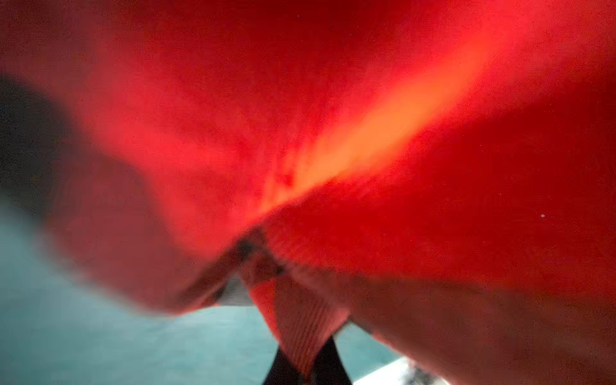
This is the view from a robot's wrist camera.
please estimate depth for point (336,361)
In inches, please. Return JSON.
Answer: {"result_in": 2.5}
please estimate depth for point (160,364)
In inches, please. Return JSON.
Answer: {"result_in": 5.7}
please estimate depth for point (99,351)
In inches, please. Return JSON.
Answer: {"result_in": 5.0}
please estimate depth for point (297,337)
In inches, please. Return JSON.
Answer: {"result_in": 2.7}
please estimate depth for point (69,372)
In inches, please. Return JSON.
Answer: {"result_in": 4.9}
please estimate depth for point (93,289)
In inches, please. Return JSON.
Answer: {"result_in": 4.5}
